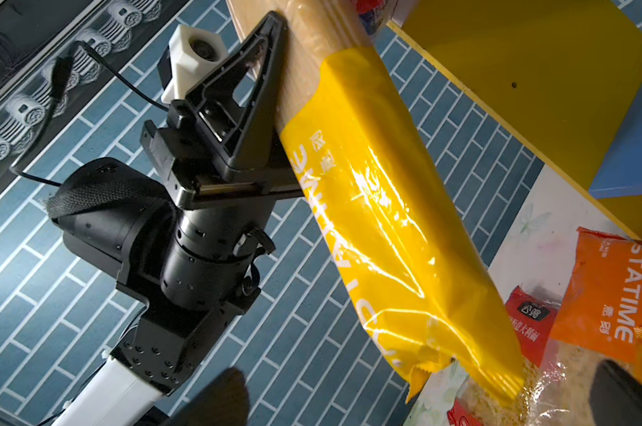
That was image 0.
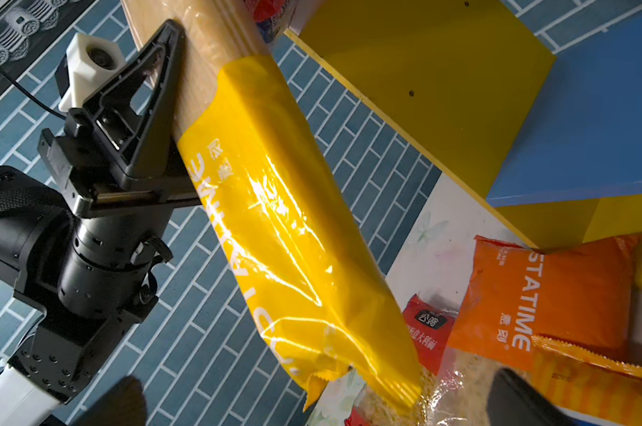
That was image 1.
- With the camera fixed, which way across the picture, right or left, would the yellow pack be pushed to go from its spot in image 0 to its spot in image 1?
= left
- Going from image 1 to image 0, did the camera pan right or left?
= left
